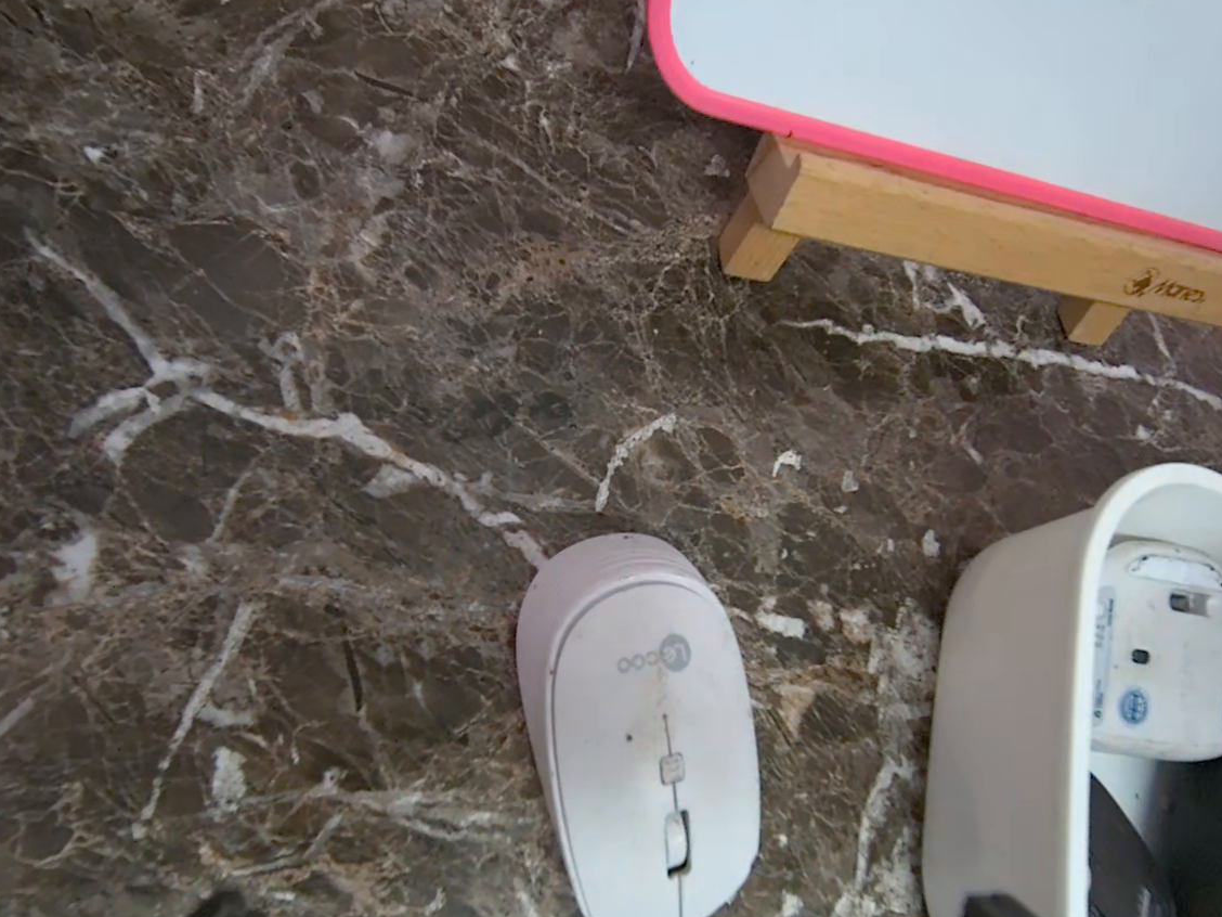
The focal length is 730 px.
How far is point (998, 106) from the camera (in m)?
0.205
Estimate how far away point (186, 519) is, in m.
0.181
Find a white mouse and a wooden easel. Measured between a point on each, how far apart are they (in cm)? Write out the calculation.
White mouse: pixel (631, 662), depth ~ 18.0 cm
Wooden easel: pixel (826, 197), depth ~ 19.6 cm
Difference in the image plane ~ 12.6 cm
Depth difference = 19.6 - 18.0 = 1.6 cm
Distance = sqrt(difference in the image plane**2 + depth difference**2) = sqrt(12.6**2 + 1.6**2) = 12.7 cm
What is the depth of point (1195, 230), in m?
0.248
